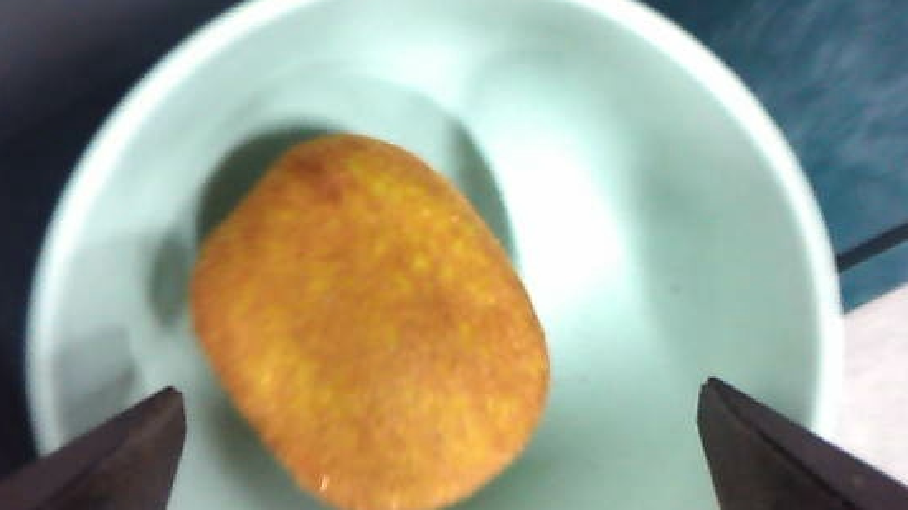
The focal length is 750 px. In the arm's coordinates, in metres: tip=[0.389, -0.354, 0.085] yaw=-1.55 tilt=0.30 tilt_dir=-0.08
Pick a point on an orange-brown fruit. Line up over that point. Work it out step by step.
Orange-brown fruit: pixel (368, 322)
Going straight down, the gripper lands at: (450, 395)
Error right in the picture ≈ -0.014 m
Error up in the picture ≈ 0.013 m
Picture right, in the arm's axes = (cos(yaw), sin(yaw)) = (cos(-1.55), sin(-1.55)) = (0.021, -1.000)
Picture up, in the arm's axes = (-sin(yaw), cos(yaw)) = (1.000, 0.021)
Move = error right · picture right + error up · picture up = -0.014 · (0.021, -1.000) + 0.013 · (1.000, 0.021) = (0.013, 0.014) m
Target = tip + move = (0.389, -0.354) + (0.013, 0.014) = (0.402, -0.340) m
Distance to move = √(0.013² + 0.014²) = 0.019 m
Lined up already (within 0.02 m)? 0.019 < 0.02, so yes
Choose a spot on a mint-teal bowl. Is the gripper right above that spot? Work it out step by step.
Mint-teal bowl: pixel (681, 238)
Going straight down, the gripper lands at: (450, 395)
Error right in the picture ≈ 0.051 m
Error up in the picture ≈ 0.024 m
Picture right, in the arm's axes = (cos(yaw), sin(yaw)) = (cos(-1.55), sin(-1.55)) = (0.021, -1.000)
Picture up, in the arm's axes = (-sin(yaw), cos(yaw)) = (1.000, 0.021)
Move = error right · picture right + error up · picture up = 0.051 · (0.021, -1.000) + 0.024 · (1.000, 0.021) = (0.025, -0.050) m
Target = tip + move = (0.389, -0.354) + (0.025, -0.050) = (0.414, -0.404) m
Distance to move = √(0.025² + (-0.050)²) = 0.056 m
Lined up (within 0.02 m)? 0.056 ≥ 0.02, so no
